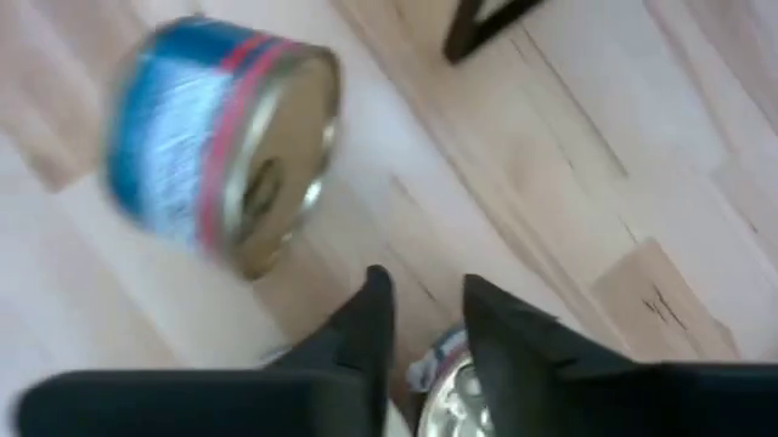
Left/right offset of the lid near 455,414 with respect to the end effector? Use m.
0.017 m right
To aim at the tin near 223,128, where should the TCP go, across and up or down? Use m.
0.056 m left / 0.043 m up
What's the approach-axis offset to the tin near 223,128 from the fingertips? Use m.
0.010 m
how much further forward from the gripper tips to the lid near 455,414
Use m.
0.040 m
